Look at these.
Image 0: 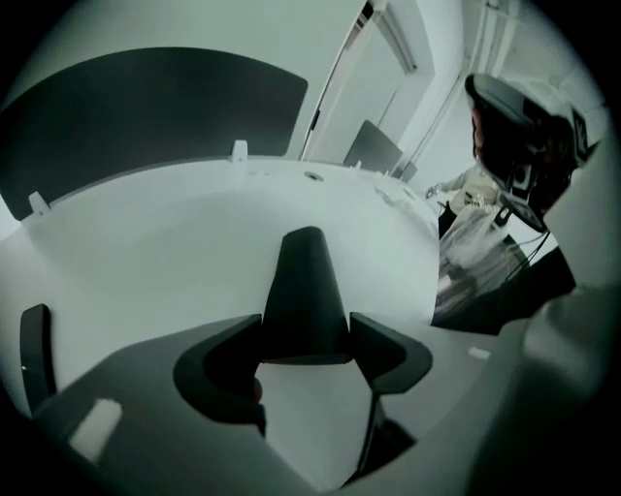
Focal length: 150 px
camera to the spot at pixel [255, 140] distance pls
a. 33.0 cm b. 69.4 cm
a
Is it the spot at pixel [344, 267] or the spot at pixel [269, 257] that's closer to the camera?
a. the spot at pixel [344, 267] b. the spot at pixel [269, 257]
b
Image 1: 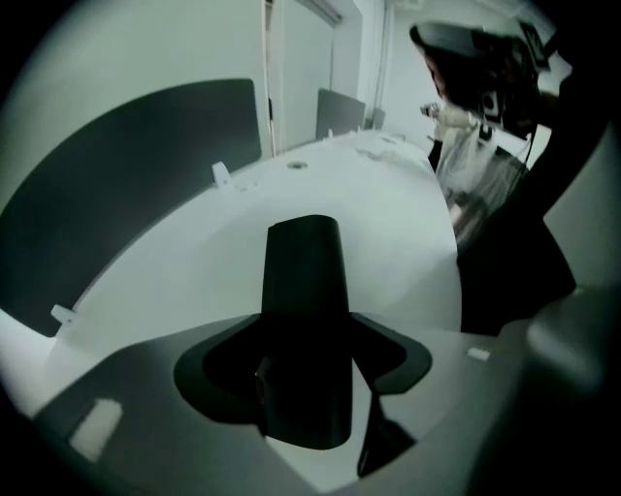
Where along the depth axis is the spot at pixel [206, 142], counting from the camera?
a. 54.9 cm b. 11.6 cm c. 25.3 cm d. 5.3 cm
c
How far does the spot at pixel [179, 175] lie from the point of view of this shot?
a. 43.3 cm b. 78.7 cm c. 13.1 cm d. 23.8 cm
d
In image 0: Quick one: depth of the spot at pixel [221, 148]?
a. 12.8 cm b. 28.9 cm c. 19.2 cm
b
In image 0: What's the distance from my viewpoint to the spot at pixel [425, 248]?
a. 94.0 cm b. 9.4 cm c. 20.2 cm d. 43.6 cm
d
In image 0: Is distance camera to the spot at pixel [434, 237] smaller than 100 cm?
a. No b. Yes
b
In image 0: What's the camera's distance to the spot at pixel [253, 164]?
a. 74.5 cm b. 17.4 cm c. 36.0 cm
c
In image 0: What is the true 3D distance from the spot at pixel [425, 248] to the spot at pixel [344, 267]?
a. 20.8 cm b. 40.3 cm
b
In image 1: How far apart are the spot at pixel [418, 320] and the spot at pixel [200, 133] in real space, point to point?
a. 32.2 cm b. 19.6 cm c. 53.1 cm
c
